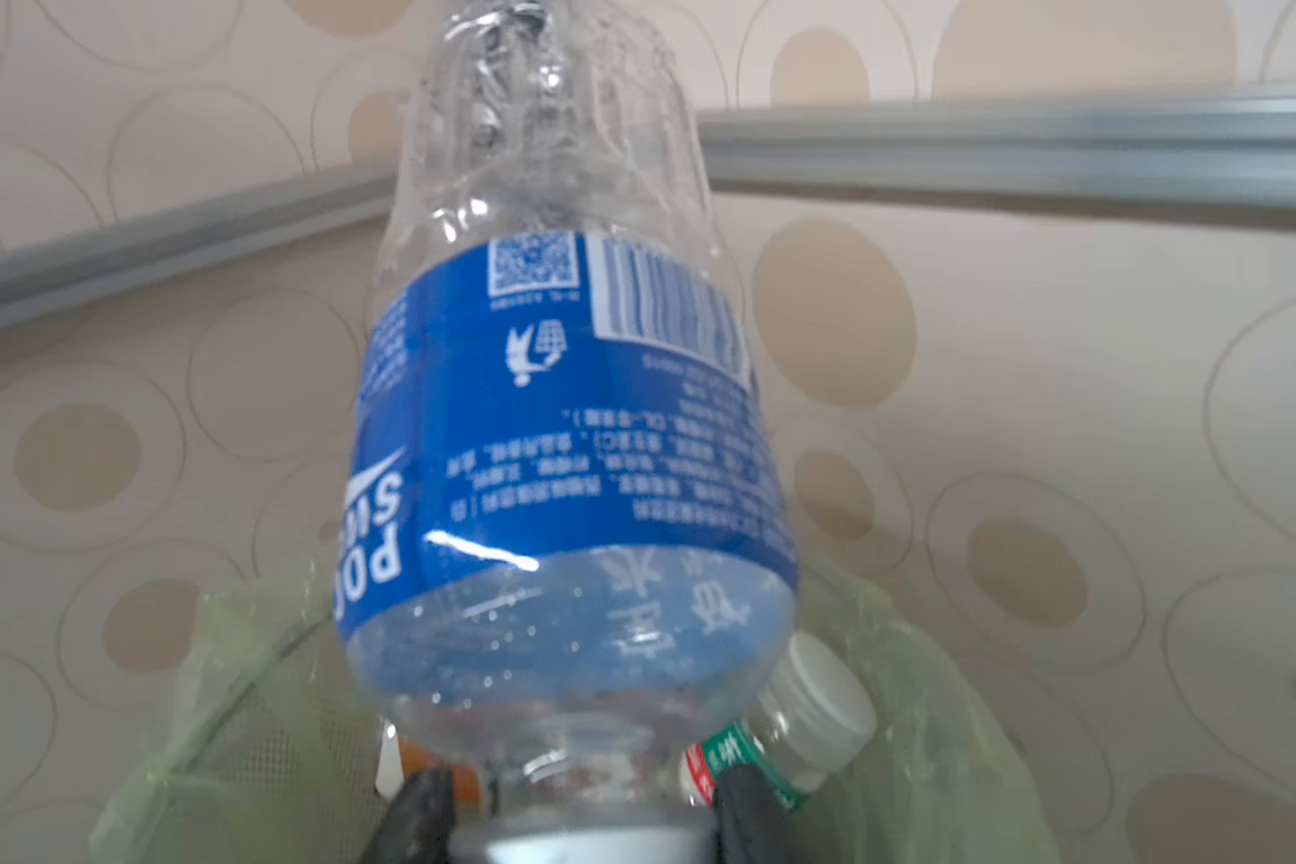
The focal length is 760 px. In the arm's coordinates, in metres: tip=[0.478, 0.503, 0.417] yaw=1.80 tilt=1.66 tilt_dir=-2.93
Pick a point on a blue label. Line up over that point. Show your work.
Blue label: pixel (561, 432)
Where the gripper would land: (579, 808)
Gap right in the image ≈ 0.005 m (as if seen from straight overhead; perspective puts the point's pixel left of the landing spot)
Gap up in the image ≈ 0.008 m
Image right, in the arm's axes = (cos(yaw), sin(yaw)) = (cos(1.80), sin(1.80)) = (-0.227, 0.974)
Image up, in the arm's axes = (-sin(yaw), cos(yaw)) = (-0.974, -0.227)
Move = gap right × image right + gap up × image up = 0.005 × (-0.227, 0.974) + 0.008 × (-0.974, -0.227) = (-0.009, 0.003) m
Goal = tip + move = (0.478, 0.503) + (-0.009, 0.003) = (0.469, 0.506) m
Length of the move = √((-0.009)² + 0.003²) = 0.009 m
Lined up before the move (within 0.02 m)? 0.009 < 0.02, so yes
